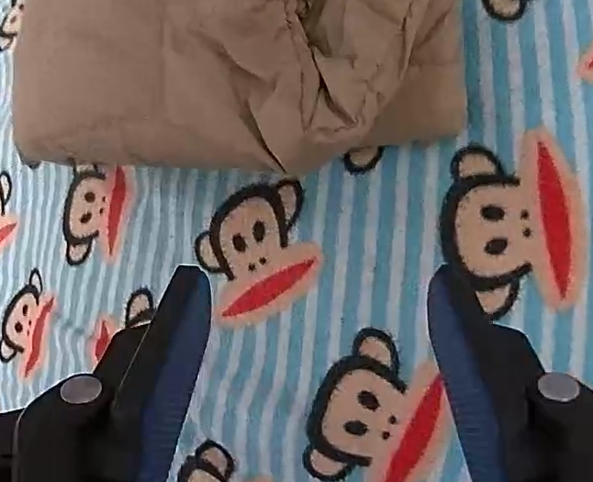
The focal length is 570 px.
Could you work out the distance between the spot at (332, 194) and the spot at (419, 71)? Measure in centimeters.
I get 8 cm.

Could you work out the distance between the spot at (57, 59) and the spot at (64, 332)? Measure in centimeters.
I get 19 cm.

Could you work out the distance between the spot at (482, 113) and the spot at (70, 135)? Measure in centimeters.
I get 21 cm.

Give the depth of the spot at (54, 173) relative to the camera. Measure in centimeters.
Close to 41 cm.

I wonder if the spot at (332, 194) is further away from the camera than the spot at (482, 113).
yes

